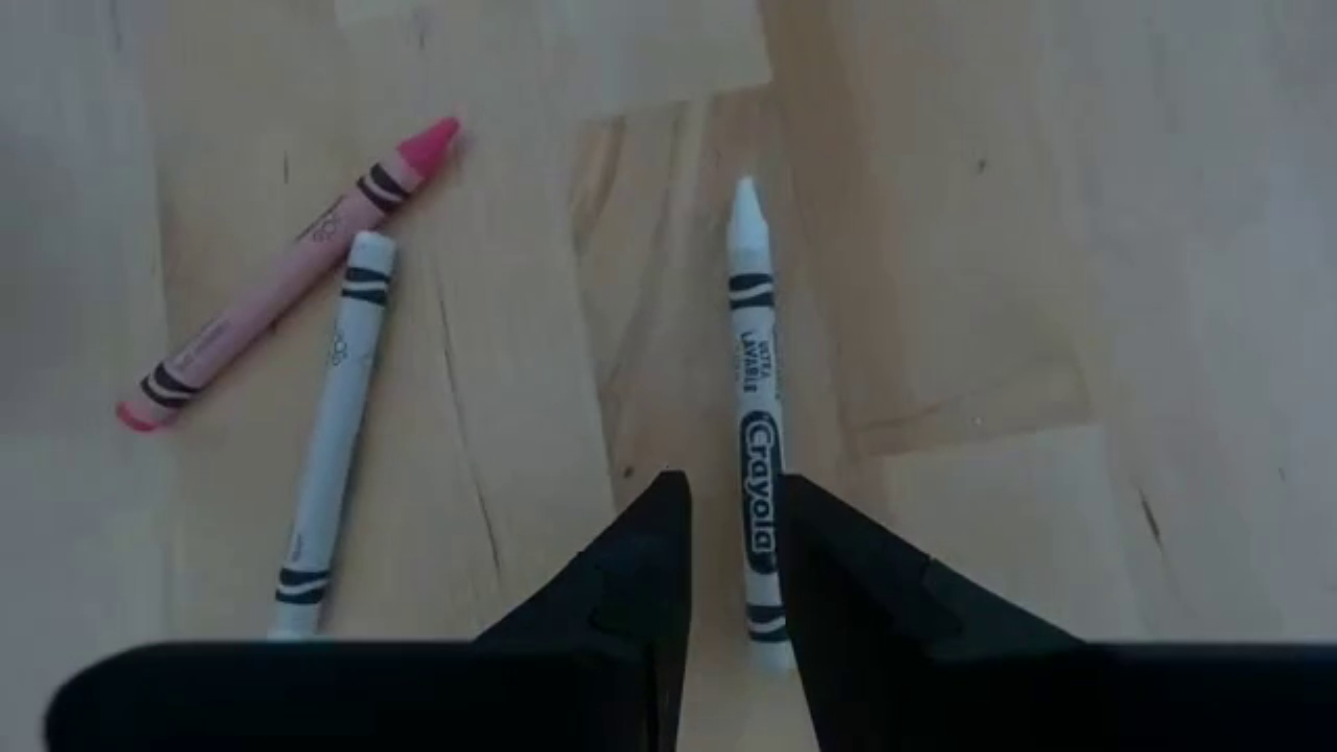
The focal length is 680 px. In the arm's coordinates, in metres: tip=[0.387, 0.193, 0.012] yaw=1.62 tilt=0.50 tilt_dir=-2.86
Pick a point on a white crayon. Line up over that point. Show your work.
White crayon: at (755, 481)
Where the gripper would land: (742, 491)
Gap right in the picture ~ 0.002 m
Gap up in the picture ~ 0.002 m
Picture right, in the arm's axes = (cos(yaw), sin(yaw)) = (cos(1.62), sin(1.62)) = (-0.049, 0.999)
Picture up, in the arm's axes = (-sin(yaw), cos(yaw)) = (-0.999, -0.049)
Move = gap right * picture right + gap up * picture up = 0.002 * (-0.049, 0.999) + 0.002 * (-0.999, -0.049) = (-0.002, 0.002) m
Goal = tip + move = (0.387, 0.193) + (-0.002, 0.002) = (0.385, 0.195) m
Distance to move = sqrt((-0.002)**2 + 0.002**2) = 0.003 m
Lined up before moving (within 0.02 m)? 0.003 < 0.02, so yes
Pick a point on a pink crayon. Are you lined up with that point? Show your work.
Pink crayon: at (283, 272)
Where the gripper would land: (742, 491)
Gap right in the picture ~ -0.095 m
Gap up in the picture ~ 0.045 m
Picture right, in the arm's axes = (cos(yaw), sin(yaw)) = (cos(1.62), sin(1.62)) = (-0.049, 0.999)
Picture up, in the arm's axes = (-sin(yaw), cos(yaw)) = (-0.999, -0.049)
Move = gap right * picture right + gap up * picture up = -0.095 * (-0.049, 0.999) + 0.045 * (-0.999, -0.049) = (-0.040, -0.097) m
Goal = tip + move = (0.387, 0.193) + (-0.040, -0.097) = (0.347, 0.096) m
Distance to move = sqrt((-0.040)**2 + (-0.097)**2) = 0.105 m
Lined up (within 0.02 m)? 0.105 >= 0.02, so no
